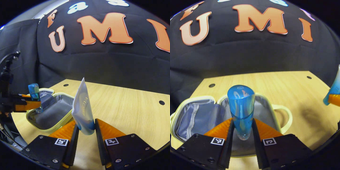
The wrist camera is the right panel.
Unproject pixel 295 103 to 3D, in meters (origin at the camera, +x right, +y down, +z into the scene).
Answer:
(0.232, 0.116, 0.372)

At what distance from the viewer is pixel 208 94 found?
46.0cm

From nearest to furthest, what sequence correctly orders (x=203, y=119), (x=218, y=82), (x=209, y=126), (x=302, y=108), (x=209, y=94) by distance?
(x=209, y=126)
(x=203, y=119)
(x=302, y=108)
(x=209, y=94)
(x=218, y=82)

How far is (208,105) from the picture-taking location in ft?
1.06

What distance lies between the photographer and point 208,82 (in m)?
0.62

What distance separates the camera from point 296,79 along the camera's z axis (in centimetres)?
60.0

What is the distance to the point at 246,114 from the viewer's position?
0.10m

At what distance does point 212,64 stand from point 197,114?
46.2 centimetres

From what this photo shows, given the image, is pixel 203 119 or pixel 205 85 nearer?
pixel 203 119

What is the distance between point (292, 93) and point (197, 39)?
80.0 centimetres

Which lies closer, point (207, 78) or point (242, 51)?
point (242, 51)

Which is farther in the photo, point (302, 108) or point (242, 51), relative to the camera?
point (242, 51)

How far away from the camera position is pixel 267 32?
41.1cm

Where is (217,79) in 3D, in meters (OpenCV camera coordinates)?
(-0.360, -0.065, 0.661)

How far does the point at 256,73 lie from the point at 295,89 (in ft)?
1.28

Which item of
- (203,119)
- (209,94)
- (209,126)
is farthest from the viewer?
(209,94)

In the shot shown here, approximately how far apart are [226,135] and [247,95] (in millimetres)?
69

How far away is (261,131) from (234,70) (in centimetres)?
59.8

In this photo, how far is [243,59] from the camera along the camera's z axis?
554 millimetres

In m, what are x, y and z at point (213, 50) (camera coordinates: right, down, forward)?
(-0.298, -0.294, 0.446)

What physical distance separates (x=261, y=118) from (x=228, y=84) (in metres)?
0.41

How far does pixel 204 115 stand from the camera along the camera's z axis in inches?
10.24

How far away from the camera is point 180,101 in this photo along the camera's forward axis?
1.837ft
